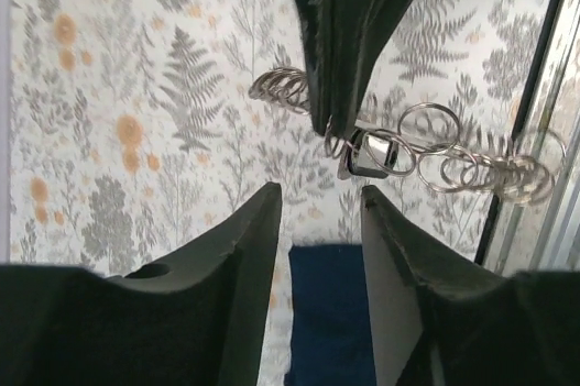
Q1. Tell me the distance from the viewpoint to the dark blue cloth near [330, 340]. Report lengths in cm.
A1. approx. 47.7 cm

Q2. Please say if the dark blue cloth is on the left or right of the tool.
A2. right

